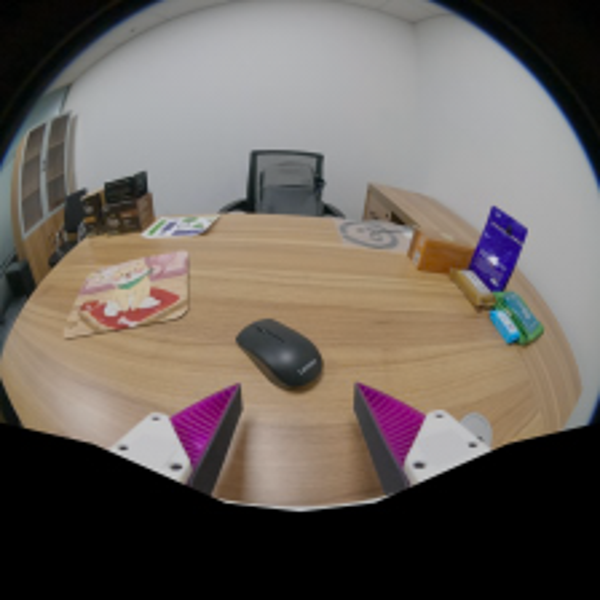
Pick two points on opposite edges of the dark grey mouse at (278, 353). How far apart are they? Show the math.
Actual size ≈ 5.5 cm
Opposite edges: (263, 369), (299, 333)
Size in the image = √((299 − 263)² + (369 − 333)²) = 51 px
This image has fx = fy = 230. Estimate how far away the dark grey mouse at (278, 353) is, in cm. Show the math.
Depth = focal length × actual size ÷ size in the image = 230 × 5.5 ÷ 51 = 24.8 cm
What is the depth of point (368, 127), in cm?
128.6
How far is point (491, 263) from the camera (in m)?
0.411
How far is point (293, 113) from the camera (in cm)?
123.9
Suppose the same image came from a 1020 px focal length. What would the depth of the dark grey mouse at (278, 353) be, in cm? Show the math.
Depth = focal length × actual size ÷ size in the image = 1020 × 5.5 ÷ 51 = 110.0 cm
